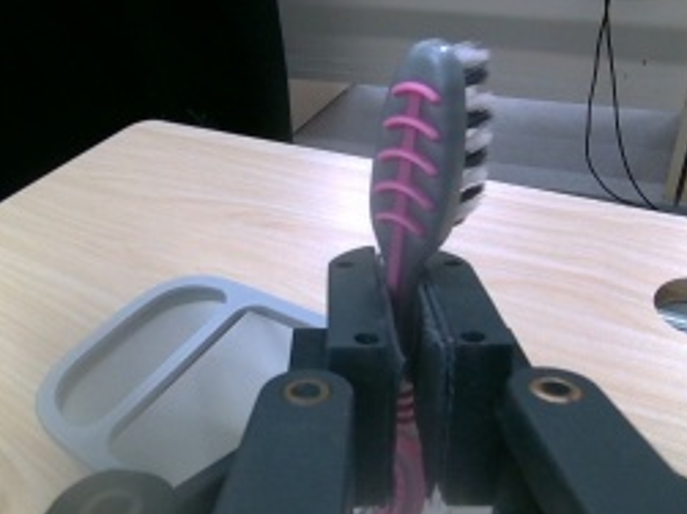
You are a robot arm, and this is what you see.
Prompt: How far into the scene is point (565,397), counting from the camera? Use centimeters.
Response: 6.9 centimeters.

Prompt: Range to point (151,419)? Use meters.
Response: 0.189 meters.

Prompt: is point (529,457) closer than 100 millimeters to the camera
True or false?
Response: True.

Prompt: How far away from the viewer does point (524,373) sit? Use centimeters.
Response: 7.3 centimeters.

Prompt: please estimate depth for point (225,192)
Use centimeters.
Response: 50.4 centimeters.

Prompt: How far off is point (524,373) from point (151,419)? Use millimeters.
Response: 148 millimeters.

